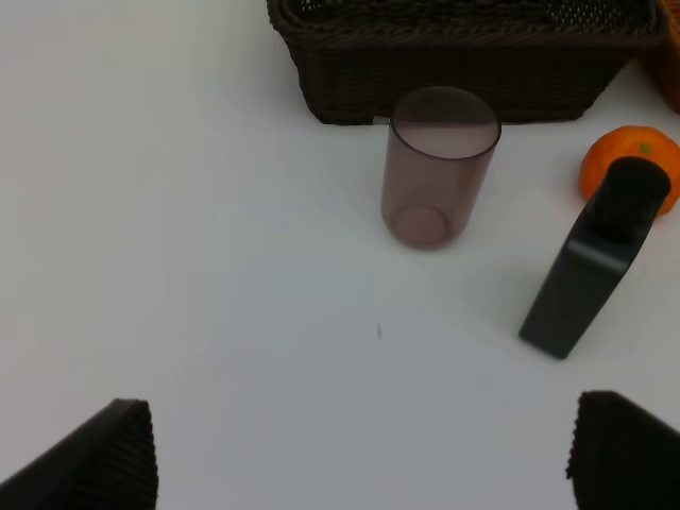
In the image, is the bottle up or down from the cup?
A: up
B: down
B
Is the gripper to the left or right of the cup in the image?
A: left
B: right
A
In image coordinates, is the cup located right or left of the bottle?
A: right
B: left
B
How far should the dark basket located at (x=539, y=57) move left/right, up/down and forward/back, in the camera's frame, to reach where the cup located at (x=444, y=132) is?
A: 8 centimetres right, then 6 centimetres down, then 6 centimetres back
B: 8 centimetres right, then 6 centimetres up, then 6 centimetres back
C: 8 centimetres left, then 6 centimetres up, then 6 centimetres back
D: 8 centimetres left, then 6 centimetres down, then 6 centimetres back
D
